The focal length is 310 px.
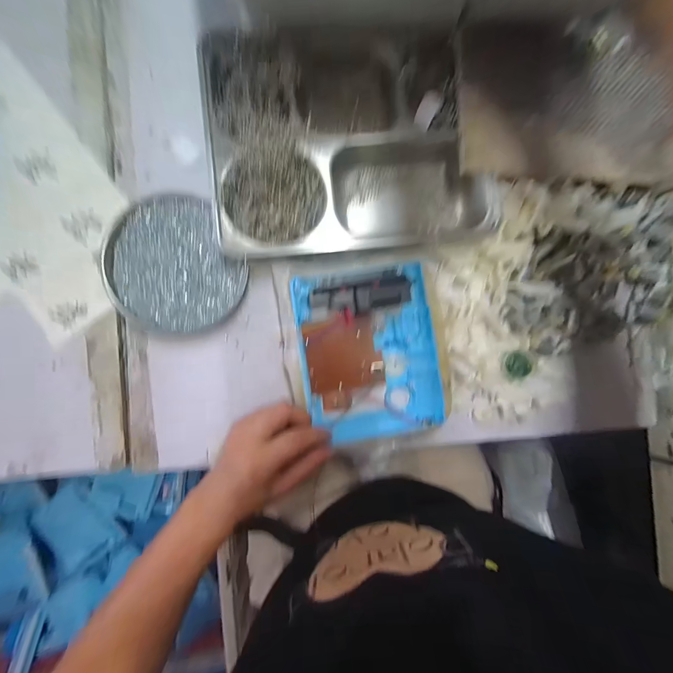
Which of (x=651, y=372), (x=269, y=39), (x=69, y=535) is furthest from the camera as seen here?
(x=69, y=535)

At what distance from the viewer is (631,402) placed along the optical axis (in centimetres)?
36.4

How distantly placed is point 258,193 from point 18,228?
0.243 meters

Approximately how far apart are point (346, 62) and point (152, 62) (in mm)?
207

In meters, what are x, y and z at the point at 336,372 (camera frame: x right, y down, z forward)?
(0.000, 0.036, 0.301)

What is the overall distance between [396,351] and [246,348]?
16.0 centimetres

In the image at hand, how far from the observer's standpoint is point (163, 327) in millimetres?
310

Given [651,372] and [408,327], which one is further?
[651,372]

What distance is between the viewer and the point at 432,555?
20.8cm

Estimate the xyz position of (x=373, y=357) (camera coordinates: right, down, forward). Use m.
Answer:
(0.036, 0.021, 0.301)

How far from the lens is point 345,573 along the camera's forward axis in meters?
0.214

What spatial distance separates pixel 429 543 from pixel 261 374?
0.214m

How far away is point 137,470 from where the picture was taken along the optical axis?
317 mm

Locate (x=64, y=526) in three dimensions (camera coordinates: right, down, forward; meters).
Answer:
(-0.568, 0.396, 0.638)

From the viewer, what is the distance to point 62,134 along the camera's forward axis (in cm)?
30.9

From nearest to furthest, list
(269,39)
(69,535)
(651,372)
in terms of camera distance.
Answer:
(269,39), (651,372), (69,535)

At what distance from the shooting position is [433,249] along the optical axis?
0.341 meters

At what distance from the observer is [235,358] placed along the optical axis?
0.330m

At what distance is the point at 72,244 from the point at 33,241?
0.038 meters

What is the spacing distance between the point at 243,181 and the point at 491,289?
28.8 centimetres

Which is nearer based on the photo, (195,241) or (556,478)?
(195,241)

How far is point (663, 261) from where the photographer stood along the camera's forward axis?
36.2 cm

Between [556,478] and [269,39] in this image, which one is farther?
[556,478]
